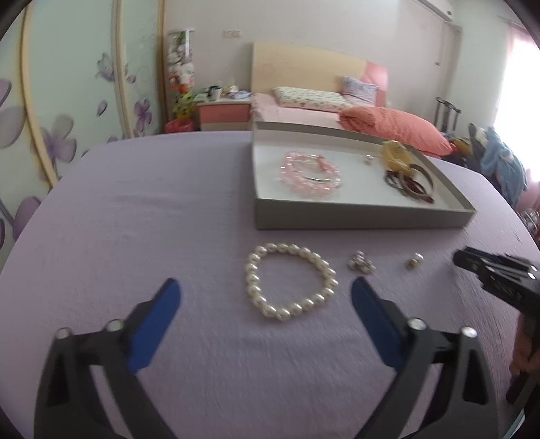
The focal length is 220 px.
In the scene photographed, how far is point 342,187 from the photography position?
259 mm

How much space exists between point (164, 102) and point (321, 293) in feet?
7.39

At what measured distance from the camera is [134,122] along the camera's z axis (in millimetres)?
1211

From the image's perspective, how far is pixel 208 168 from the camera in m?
0.27

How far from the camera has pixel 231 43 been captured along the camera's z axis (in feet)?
4.86

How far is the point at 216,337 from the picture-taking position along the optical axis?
12.3 centimetres

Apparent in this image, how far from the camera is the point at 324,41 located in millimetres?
1538

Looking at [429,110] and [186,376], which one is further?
[429,110]

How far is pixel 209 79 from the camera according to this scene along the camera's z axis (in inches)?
66.80

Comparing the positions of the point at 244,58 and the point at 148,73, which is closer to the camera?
the point at 148,73

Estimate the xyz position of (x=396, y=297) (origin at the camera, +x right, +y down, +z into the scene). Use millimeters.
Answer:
(108, 66, 152)

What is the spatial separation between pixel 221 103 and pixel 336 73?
1.19m

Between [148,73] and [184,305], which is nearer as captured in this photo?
[184,305]

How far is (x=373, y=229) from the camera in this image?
209 mm

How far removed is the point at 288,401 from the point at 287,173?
0.762 ft

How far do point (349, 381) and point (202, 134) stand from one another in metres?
0.40

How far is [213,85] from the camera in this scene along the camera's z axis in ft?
5.72

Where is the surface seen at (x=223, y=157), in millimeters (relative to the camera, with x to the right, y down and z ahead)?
(-66, -88, 291)

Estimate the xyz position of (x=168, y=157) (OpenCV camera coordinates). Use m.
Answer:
(-0.149, -0.091, 0.284)

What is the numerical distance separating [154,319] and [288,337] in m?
0.09

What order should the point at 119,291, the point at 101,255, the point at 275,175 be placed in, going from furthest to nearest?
the point at 275,175, the point at 101,255, the point at 119,291

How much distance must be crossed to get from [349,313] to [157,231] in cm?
18.0

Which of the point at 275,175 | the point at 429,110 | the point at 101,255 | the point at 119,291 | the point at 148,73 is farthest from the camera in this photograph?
the point at 429,110
